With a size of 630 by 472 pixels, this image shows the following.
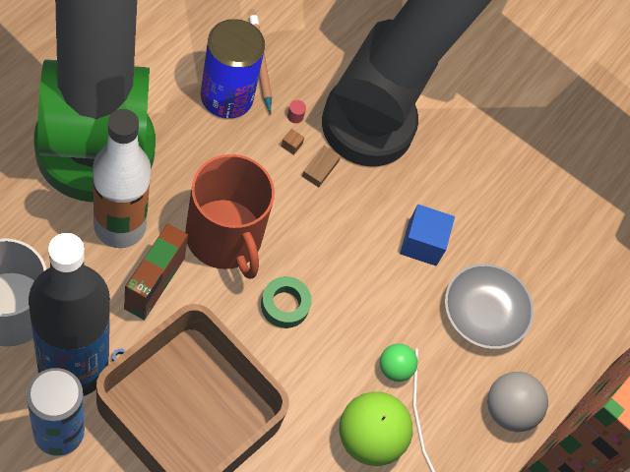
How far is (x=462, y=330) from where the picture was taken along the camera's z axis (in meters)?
1.381

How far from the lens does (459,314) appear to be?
1397 mm

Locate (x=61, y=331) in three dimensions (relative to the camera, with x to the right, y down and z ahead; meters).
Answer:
(-0.236, 0.089, 1.116)

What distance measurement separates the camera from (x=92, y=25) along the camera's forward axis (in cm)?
117.3

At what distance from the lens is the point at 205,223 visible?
1.295 metres

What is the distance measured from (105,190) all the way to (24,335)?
0.184 metres

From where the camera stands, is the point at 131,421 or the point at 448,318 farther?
the point at 448,318

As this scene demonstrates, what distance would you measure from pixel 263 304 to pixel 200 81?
0.312 metres

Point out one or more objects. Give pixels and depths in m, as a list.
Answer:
- bottle (121, 184): 1.239 m
- bowl (489, 306): 1.409 m

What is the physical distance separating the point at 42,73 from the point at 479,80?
0.572 metres

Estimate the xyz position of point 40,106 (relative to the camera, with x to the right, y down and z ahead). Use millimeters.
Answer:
(-292, -138, 1278)

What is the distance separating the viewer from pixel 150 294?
4.222 feet

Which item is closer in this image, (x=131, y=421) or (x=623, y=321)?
(x=131, y=421)

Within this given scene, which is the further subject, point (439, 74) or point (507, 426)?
point (439, 74)

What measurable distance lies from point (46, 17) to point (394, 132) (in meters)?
0.455

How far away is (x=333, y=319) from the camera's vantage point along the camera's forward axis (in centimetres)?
137.5

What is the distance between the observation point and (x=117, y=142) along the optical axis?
1.185 m

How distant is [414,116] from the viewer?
1.470 meters
